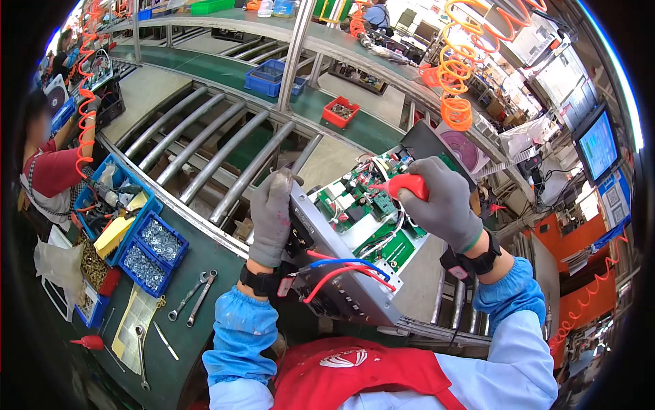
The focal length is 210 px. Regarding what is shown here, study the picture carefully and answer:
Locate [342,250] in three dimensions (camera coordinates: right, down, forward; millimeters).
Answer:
(17, 62, 258)

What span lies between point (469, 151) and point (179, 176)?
61.73 inches

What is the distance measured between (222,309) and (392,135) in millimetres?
1133

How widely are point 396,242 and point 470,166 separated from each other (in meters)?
0.76

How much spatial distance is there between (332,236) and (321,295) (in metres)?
0.19

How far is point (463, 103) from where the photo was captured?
1.701ft

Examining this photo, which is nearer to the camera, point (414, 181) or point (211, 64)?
point (414, 181)

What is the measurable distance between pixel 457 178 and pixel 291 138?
1.32 m

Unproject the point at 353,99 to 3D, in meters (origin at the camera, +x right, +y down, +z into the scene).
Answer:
(0.159, -0.660, 1.257)

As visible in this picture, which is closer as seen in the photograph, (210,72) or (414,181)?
(414,181)

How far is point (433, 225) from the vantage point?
0.25m

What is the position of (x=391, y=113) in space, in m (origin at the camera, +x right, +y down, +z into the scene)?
(0.410, -0.575, 1.262)

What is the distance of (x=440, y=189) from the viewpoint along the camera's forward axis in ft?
0.77

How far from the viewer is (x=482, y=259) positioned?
239 millimetres

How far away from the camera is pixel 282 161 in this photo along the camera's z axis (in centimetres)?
134.5

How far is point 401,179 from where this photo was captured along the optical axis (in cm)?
29.8

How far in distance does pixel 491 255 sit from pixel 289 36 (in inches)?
36.19

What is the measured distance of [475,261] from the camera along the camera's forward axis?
0.825 feet

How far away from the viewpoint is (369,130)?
1.07 metres

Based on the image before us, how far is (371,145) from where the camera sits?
1.02 m
